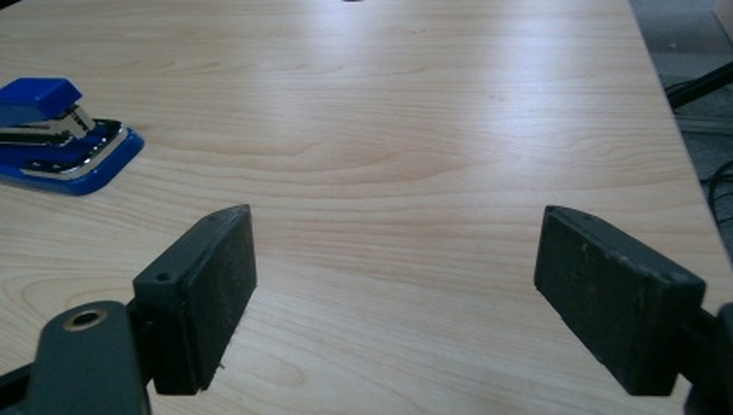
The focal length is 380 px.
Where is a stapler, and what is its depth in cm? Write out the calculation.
Position in the image: (68, 151)
Edge pixels: (71, 85), (71, 194)
Size in the image = 194 - 85 = 109 px
Physical size ≈ 6.4 cm
Distance from the camera = focal length * physical size / size in the image = 380 * 6.4 / 109 = 22.3 cm
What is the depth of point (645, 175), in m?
0.18
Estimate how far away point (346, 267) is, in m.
0.17
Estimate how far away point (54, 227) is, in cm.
21.5
